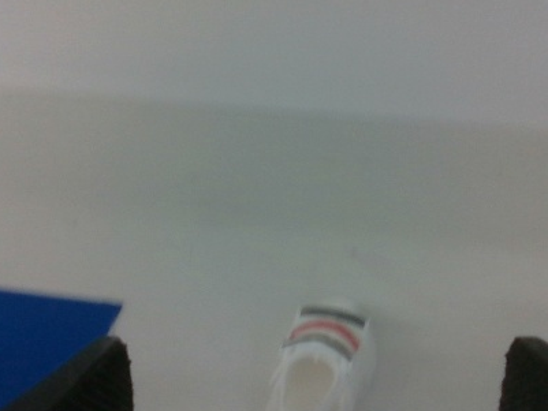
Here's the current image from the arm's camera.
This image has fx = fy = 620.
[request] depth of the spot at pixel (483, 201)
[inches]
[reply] 20.9 inches
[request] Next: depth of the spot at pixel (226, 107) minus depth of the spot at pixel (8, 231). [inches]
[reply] 6.0 inches
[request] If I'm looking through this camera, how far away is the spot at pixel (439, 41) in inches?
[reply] 23.6 inches
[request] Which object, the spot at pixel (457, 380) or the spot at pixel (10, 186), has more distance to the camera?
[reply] the spot at pixel (10, 186)
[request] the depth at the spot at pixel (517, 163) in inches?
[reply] 22.8 inches
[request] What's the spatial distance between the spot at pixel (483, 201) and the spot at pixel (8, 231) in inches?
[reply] 15.8 inches
